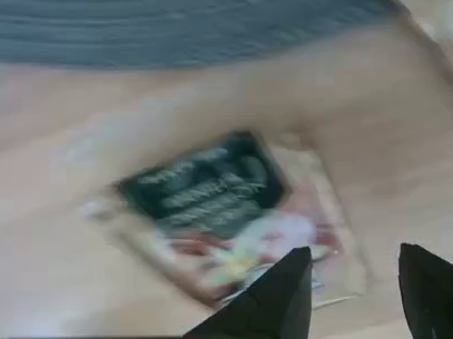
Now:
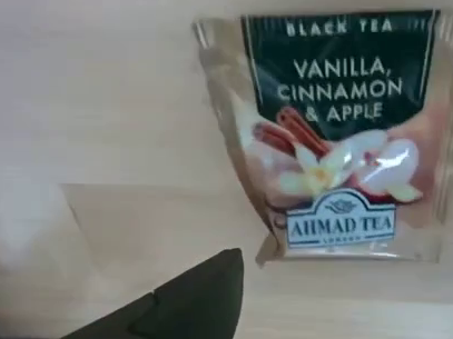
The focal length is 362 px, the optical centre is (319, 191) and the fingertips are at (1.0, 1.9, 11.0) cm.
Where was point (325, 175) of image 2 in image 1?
[242, 261]
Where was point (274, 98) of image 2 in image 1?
[169, 225]
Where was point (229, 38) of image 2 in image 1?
[109, 199]
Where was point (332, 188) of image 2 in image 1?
[252, 268]
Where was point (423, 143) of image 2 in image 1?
[308, 212]
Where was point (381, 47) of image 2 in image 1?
[229, 165]
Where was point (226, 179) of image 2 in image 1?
[169, 290]
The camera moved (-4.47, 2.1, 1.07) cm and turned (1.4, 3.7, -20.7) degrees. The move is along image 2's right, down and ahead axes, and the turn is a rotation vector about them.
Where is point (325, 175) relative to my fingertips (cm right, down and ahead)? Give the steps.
Same point in image 1: (242, 261)
Lens distortion: small
With the camera's turn undone = (242, 261) rotated by (-1.4, -3.7, 20.7) degrees = (195, 235)
Parallax in x = 195 - 325 = -130 px
Pixels from centre = 195 - 319 = -124 px
Depth = (focal length * move right - pixels from centre * move ahead) / parallax = (362 * (-4.47) - (-124) * 1.07) / (-130) = (-1618.14 - (-132.68)) / (-130) = -1485.46 / (-130) = 11.4 cm
Right of the camera = (x - centre x) * depth / focal length = (325 - 319) * 11.4 / 362 = 0.2 cm
Down from the camera = (y - centre y) * depth / focal length = (175 - 191) * 11.4 / 362 = -0.5 cm
From the fingertips = (right, down, depth) - fingertips = (0.2, -0.5, 11.4) - (1.0, 1.9, 11.0) = (-0.8, -2.4, 0.4) cm
Would the fingertips close on that exact spot? no
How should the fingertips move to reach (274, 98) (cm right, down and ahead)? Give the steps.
Same point in image 1: (169, 225)
Lens distortion: small
With the camera's turn undone = (169, 225) rotated by (-1.4, -3.7, 20.7) degrees = (137, 174)
Parallax in x = 137 - 274 = -137 px
Pixels from centre = 137 - 319 = -182 px
Depth = (focal length * move right - pixels from centre * move ahead) / parallax = (362 * (-4.47) - (-182) * 1.07) / (-137) = (-1618.14 - (-194.74)) / (-137) = -1423.4 / (-137) = 10.4 cm
Right of the camera = (x - centre x) * depth / focal length = (274 - 319) * 10.4 / 362 = -1.3 cm
Down from the camera = (y - centre y) * depth / focal length = (98 - 191) * 10.4 / 362 = -2.7 cm
From the fingertips = (right, down, depth) - fingertips = (-1.3, -2.7, 10.4) - (1.0, 1.9, 11.0) = (-2.3, -4.6, -0.6) cm
Would the fingertips close on that exact spot? no
